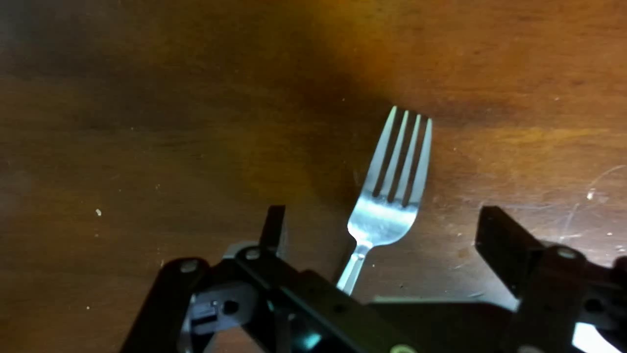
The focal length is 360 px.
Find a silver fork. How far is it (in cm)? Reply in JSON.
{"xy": [385, 218], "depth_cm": 15.9}
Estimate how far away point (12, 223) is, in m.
0.174
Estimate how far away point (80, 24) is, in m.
0.151
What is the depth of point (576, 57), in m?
0.159
